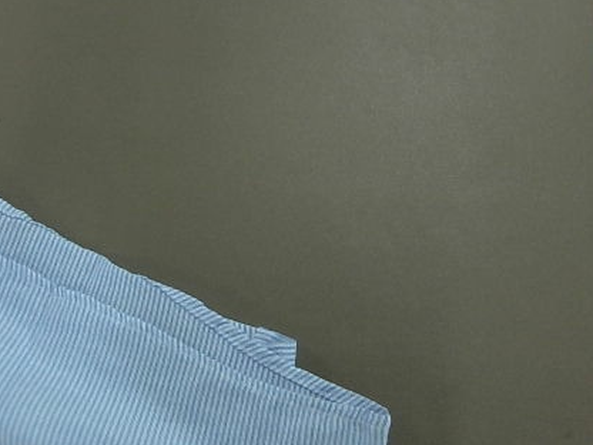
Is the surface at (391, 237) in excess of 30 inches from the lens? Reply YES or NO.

NO

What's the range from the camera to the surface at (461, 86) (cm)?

35.3 centimetres from the camera.

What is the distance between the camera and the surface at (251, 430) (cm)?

Maybe 29.6 centimetres.

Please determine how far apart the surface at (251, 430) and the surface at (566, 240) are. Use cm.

That's roughly 17.5 centimetres.

